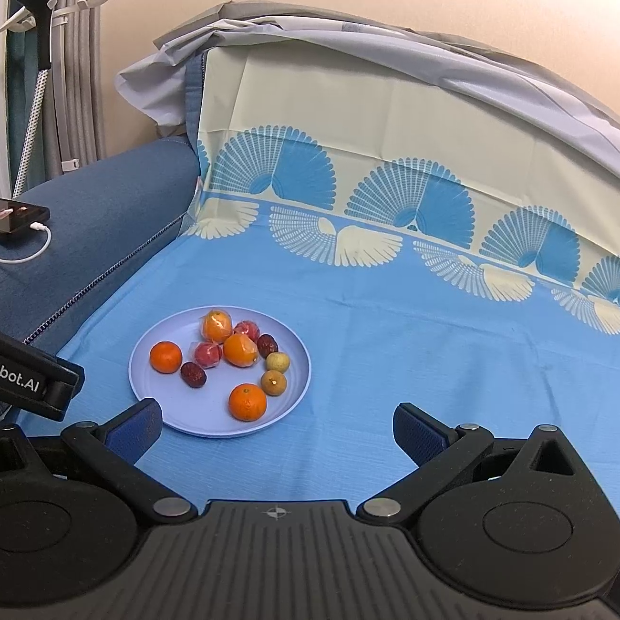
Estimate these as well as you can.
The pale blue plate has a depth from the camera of 0.350 metres.
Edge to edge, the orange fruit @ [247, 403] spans 0.037 metres.
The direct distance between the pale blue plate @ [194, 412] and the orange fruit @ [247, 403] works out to 0.059 metres.
